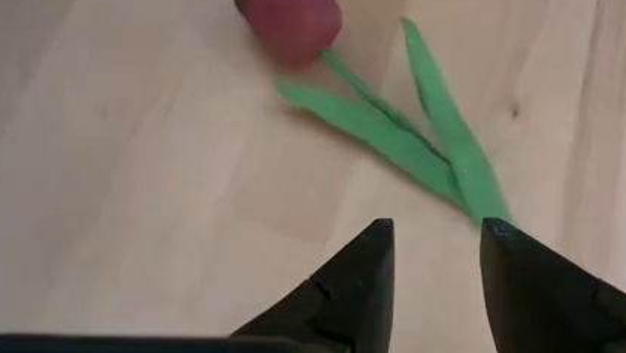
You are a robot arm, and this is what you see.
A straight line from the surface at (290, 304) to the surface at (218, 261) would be 14.2 cm long.
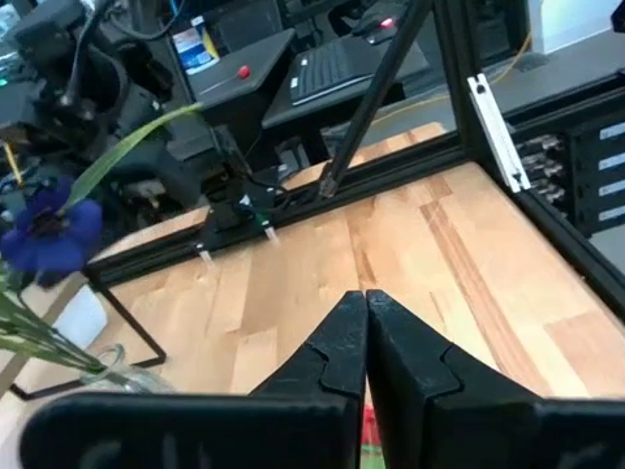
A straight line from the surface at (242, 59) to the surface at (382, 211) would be 83.6 cm long.
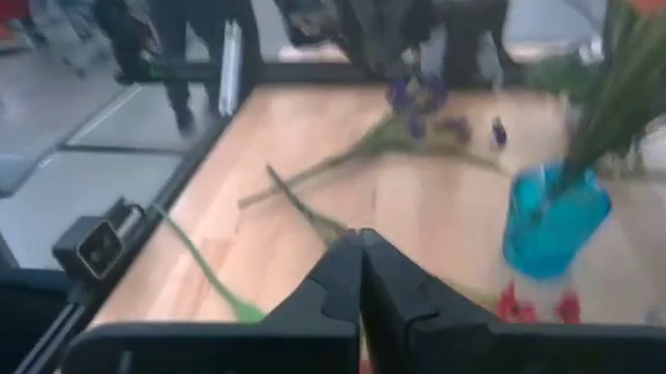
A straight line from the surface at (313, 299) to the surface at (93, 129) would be 255.7 cm long.
